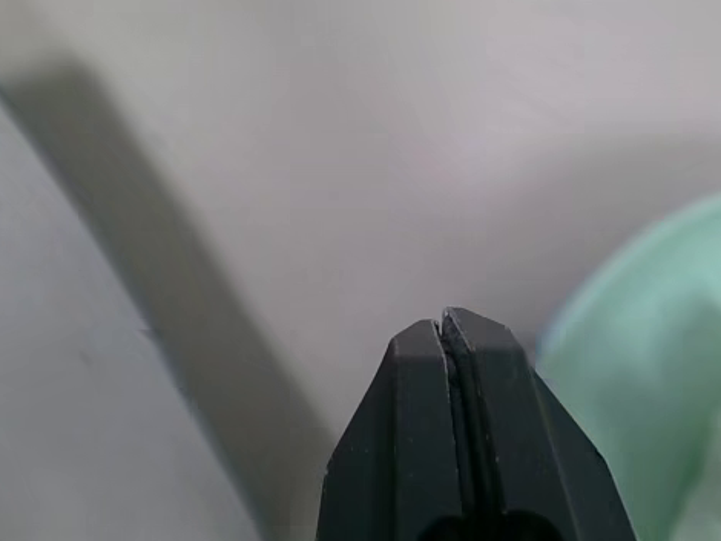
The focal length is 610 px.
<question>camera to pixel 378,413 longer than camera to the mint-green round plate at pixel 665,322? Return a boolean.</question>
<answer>false</answer>
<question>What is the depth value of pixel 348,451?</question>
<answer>Pixel 348,451 sits about 7cm away.</answer>
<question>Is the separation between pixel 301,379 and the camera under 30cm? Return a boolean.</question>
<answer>true</answer>
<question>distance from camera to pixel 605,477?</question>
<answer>Roughly 6cm from the viewpoint.</answer>
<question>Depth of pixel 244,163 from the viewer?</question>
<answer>I'd estimate 15cm.</answer>
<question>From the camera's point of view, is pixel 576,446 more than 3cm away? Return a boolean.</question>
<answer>true</answer>
